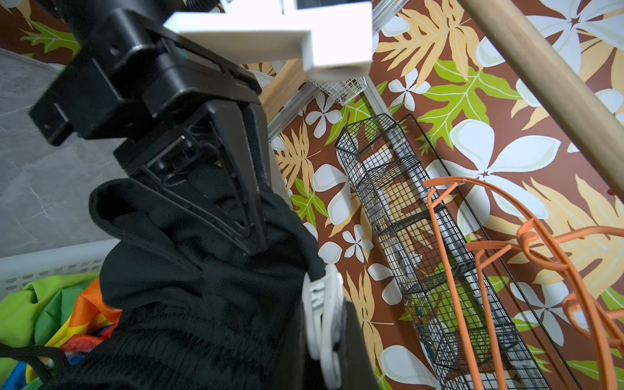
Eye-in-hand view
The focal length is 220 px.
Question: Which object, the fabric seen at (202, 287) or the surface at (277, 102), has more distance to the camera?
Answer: The farther one is the surface at (277, 102).

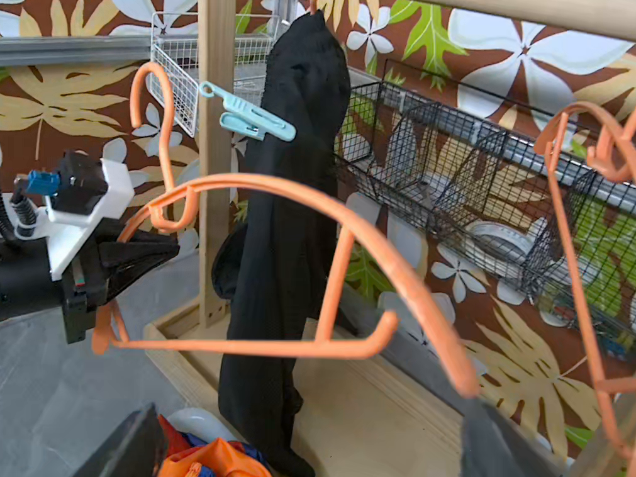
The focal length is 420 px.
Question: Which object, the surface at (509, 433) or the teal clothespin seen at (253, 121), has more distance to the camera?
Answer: The farther one is the teal clothespin seen at (253, 121).

